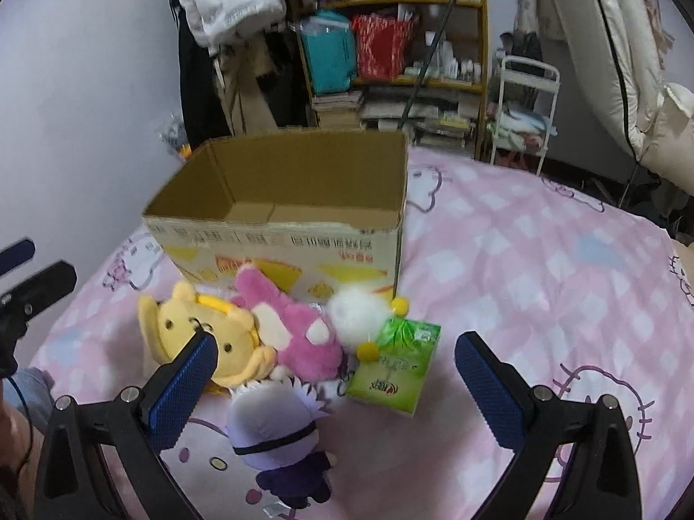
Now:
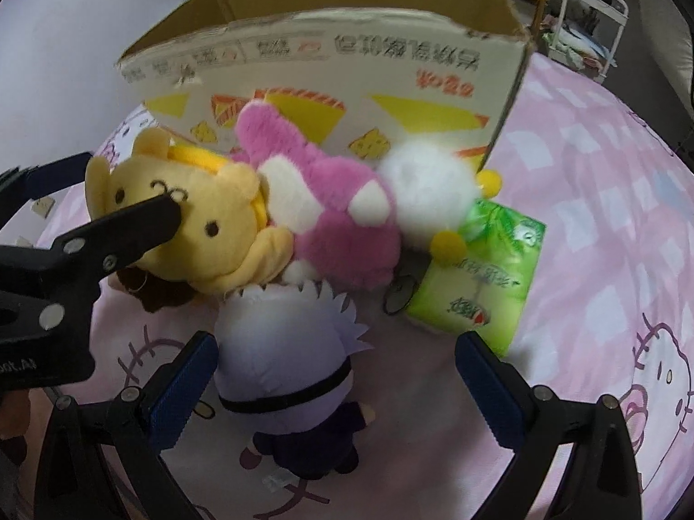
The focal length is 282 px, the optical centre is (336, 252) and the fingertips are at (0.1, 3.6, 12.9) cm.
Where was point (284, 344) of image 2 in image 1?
[275, 411]
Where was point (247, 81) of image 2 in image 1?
[240, 252]
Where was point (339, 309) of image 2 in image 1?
[305, 393]
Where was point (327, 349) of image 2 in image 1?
[300, 414]
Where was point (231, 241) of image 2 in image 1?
[239, 354]
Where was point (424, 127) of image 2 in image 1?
[350, 279]
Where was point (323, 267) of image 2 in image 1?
[294, 369]
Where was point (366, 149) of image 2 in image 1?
[319, 291]
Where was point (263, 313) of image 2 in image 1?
[259, 393]
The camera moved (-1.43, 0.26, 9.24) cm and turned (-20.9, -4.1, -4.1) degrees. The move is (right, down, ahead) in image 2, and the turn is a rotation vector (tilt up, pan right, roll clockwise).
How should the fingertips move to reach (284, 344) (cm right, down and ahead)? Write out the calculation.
In image 1: (275, 411)
Lens distortion: too large to triangulate
Depth by eye ≈ 10.3 cm
Right of the camera ≈ -2.0 cm
Down from the camera ≈ 3.5 cm
From the fingertips = (right, down, depth) − fingertips = (-2.0, 3.5, 10.3) − (0.1, 3.6, 12.9) = (-2.1, -0.1, -2.6) cm
Between the fingers? maybe
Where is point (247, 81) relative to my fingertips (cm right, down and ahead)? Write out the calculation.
In image 1: (240, 252)
Lens distortion: too large to triangulate
Depth by eye ≈ 12.1 cm
Right of the camera ≈ -4.6 cm
Down from the camera ≈ -8.9 cm
From the fingertips = (right, down, depth) − fingertips = (-4.6, -8.9, 12.1) − (0.1, 3.6, 12.9) = (-4.7, -12.5, -0.8) cm
Between the fingers? no
